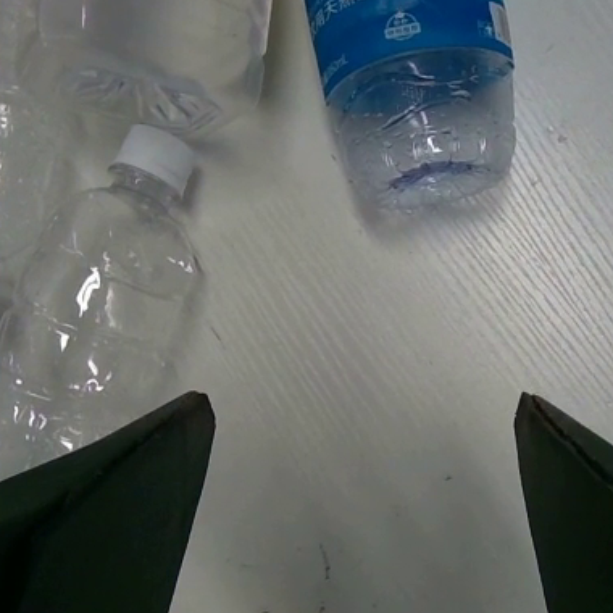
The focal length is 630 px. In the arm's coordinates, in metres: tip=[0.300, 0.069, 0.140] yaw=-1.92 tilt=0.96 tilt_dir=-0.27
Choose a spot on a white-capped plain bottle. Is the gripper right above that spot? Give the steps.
White-capped plain bottle: at (91, 333)
Spot straight below the gripper: (409, 397)
Offset right in the image ≈ -0.134 m
Offset up in the image ≈ 0.027 m
Image right, in the arm's axes = (cos(yaw), sin(yaw)) = (cos(-1.92), sin(-1.92)) = (-0.342, -0.940)
Image up, in the arm's axes = (-sin(yaw), cos(yaw)) = (0.940, -0.342)
Move = offset right · image right + offset up · image up = -0.134 · (-0.342, -0.940) + 0.027 · (0.940, -0.342) = (0.071, 0.117) m
Goal = tip + move = (0.300, 0.069) + (0.071, 0.117) = (0.371, 0.186) m
Distance to move = √(0.071² + 0.117²) = 0.137 m
Lined up (within 0.02 m)? 0.137 ≥ 0.02, so no
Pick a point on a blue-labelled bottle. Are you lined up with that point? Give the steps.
Blue-labelled bottle: at (413, 57)
Spot straight below the gripper: (409, 397)
Offset right in the image ≈ 0.005 m
Offset up in the image ≈ 0.125 m
Image right, in the arm's axes = (cos(yaw), sin(yaw)) = (cos(-1.92), sin(-1.92)) = (-0.342, -0.940)
Image up, in the arm's axes = (-sin(yaw), cos(yaw)) = (0.940, -0.342)
Move = offset right · image right + offset up · image up = 0.005 · (-0.342, -0.940) + 0.125 · (0.940, -0.342) = (0.116, -0.047) m
Goal = tip + move = (0.300, 0.069) + (0.116, -0.047) = (0.416, 0.022) m
Distance to move = √(0.116² + (-0.047)²) = 0.125 m
Lined up (within 0.02 m)? 0.125 ≥ 0.02, so no
